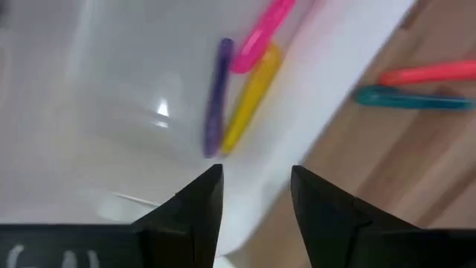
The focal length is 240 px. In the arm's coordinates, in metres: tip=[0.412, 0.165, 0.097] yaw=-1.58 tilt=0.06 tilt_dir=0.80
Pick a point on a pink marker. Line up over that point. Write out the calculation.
Pink marker: pixel (261, 33)
Spot straight below the gripper: (257, 127)
Gap right in the picture ≈ 0.001 m
Gap up in the picture ≈ 0.068 m
Picture right, in the arm's axes = (cos(yaw), sin(yaw)) = (cos(-1.58), sin(-1.58)) = (-0.009, -1.000)
Picture up, in the arm's axes = (-sin(yaw), cos(yaw)) = (1.000, -0.009)
Move = gap right · picture right + gap up · picture up = 0.001 · (-0.009, -1.000) + 0.068 · (1.000, -0.009) = (0.068, -0.002) m
New position = tip + move = (0.412, 0.165) + (0.068, -0.002) = (0.480, 0.163) m
Length of the move = √(0.068² + (-0.002)²) = 0.068 m
Lined up already (within 0.02 m)? 0.068 ≥ 0.02, so no
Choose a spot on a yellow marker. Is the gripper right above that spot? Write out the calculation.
Yellow marker: pixel (253, 97)
Spot straight below the gripper: (257, 127)
Gap right in the picture ≈ -0.003 m
Gap up in the picture ≈ 0.025 m
Picture right, in the arm's axes = (cos(yaw), sin(yaw)) = (cos(-1.58), sin(-1.58)) = (-0.009, -1.000)
Picture up, in the arm's axes = (-sin(yaw), cos(yaw)) = (1.000, -0.009)
Move = gap right · picture right + gap up · picture up = -0.003 · (-0.009, -1.000) + 0.025 · (1.000, -0.009) = (0.025, 0.003) m
New position = tip + move = (0.412, 0.165) + (0.025, 0.003) = (0.437, 0.168) m
Length of the move = √(0.025² + 0.003²) = 0.025 m
Lined up (within 0.02 m)? 0.025 ≥ 0.02, so no
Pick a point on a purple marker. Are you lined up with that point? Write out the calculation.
Purple marker: pixel (216, 97)
Spot straight below the gripper: (257, 127)
Gap right in the picture ≈ -0.031 m
Gap up in the picture ≈ 0.025 m
Picture right, in the arm's axes = (cos(yaw), sin(yaw)) = (cos(-1.58), sin(-1.58)) = (-0.009, -1.000)
Picture up, in the arm's axes = (-sin(yaw), cos(yaw)) = (1.000, -0.009)
Move = gap right · picture right + gap up · picture up = -0.031 · (-0.009, -1.000) + 0.025 · (1.000, -0.009) = (0.025, 0.031) m
New position = tip + move = (0.412, 0.165) + (0.025, 0.031) = (0.437, 0.196) m
Length of the move = √(0.025² + 0.031²) = 0.040 m
Lined up (within 0.02 m)? 0.040 ≥ 0.02, so no
